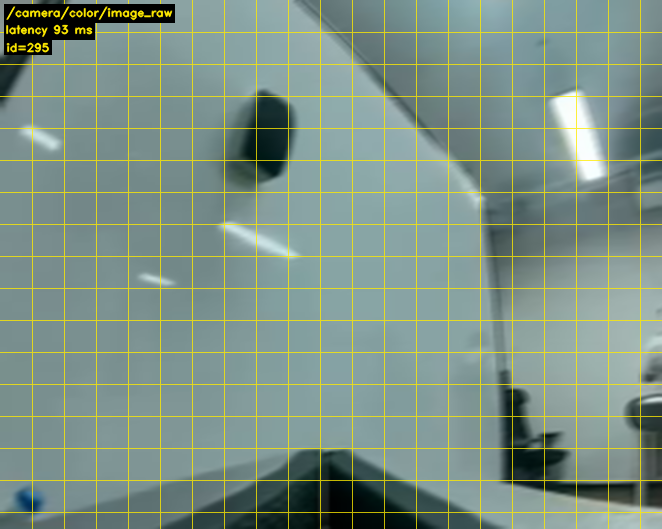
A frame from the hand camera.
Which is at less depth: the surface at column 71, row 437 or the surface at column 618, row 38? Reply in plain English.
From the camera's viewpoint, the closer of the surface at column 71, row 437 and the surface at column 618, row 38 is the surface at column 71, row 437.

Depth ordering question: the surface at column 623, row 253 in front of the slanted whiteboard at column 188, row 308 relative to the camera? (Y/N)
N

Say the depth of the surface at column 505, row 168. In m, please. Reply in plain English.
The camera is separated from the surface at column 505, row 168 by 3.77 m.

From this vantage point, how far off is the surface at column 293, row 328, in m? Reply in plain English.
The surface at column 293, row 328 sits 0.45 m from the camera.

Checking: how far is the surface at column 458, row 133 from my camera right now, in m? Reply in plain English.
The z-distance from the camera to the surface at column 458, row 133 is 3.31 m.

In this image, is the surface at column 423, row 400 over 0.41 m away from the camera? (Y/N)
Y

